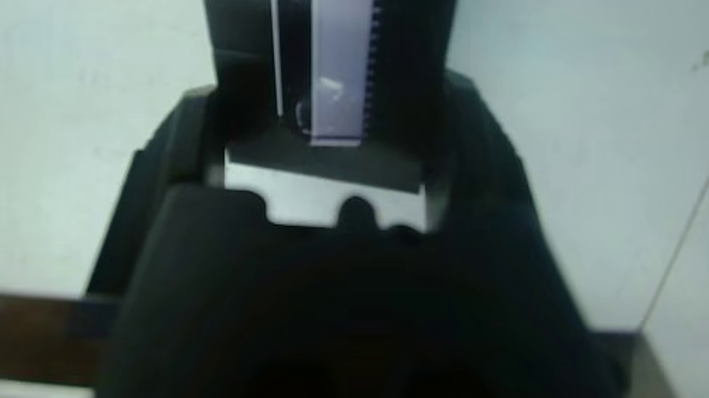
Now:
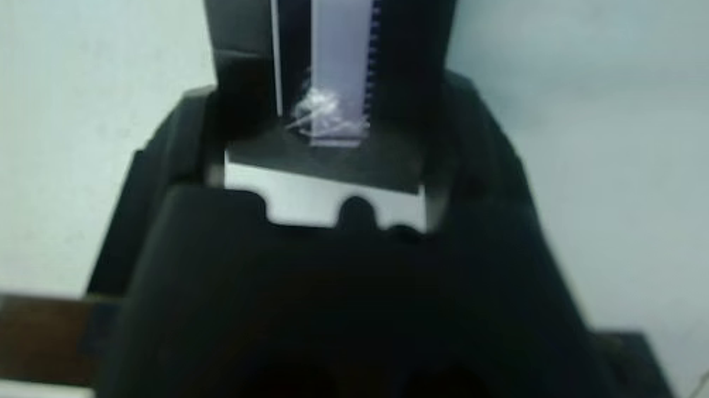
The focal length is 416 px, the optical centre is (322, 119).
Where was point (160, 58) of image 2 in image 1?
[168, 53]
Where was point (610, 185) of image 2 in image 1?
[546, 151]
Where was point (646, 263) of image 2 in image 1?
[580, 217]
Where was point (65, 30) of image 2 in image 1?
[83, 29]
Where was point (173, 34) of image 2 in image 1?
[180, 32]
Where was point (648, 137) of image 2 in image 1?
[573, 110]
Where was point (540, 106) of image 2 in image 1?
[486, 87]
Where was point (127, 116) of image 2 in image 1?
[137, 105]
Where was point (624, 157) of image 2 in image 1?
[555, 127]
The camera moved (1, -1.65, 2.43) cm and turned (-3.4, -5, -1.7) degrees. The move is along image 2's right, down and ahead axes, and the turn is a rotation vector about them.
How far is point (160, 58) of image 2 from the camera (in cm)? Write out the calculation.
In image 1: (168, 53)
Lens distortion: small
Corrected for the turn = (168, 53) rotated by (3.4, 5, 1.7) degrees = (209, 26)
Disparity in x = 209 - 160 = 49 px
Pixels from centre = 209 - 322 = -113 px
Depth = (focal length * move right - pixels from centre * move ahead) / disparity = (416 * 1 - (-113) * 2.43) / 49 = (416 - (-274.59)) / 49 = 690.59 / 49 = 14.1 cm
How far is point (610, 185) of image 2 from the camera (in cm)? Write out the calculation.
In image 1: (546, 151)
Lens distortion: small
Corrected for the turn = (546, 151) rotated by (3.4, 5, 1.7) degrees = (594, 135)
Disparity in y = 135 - 185 = -50 px
Pixels from centre = 135 - 119 = 16 px
Depth = (focal length * move down - pixels from centre * move ahead) / disparity = (416 * (-1.65) - 16 * 2.43) / (-50) = (-686.4 - 38.88) / (-50) = -725.28 / (-50) = 14.5 cm
